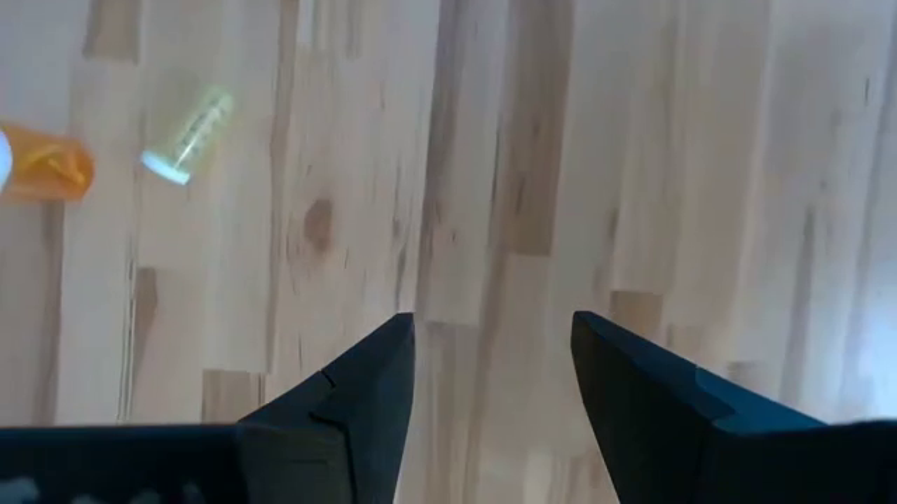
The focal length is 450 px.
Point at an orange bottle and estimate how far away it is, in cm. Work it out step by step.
Pixel: (45, 160)
Edges: (46, 135), (46, 199)
Span in pixels = 199 - 135 = 64 px
Actual span ≈ 3.6 cm
Depth = focal length · actual span / span in pixels = 450 · 3.6 / 64 = 25.3 cm
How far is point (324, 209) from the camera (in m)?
0.289
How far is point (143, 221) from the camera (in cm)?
28.0
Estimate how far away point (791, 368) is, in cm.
32.3
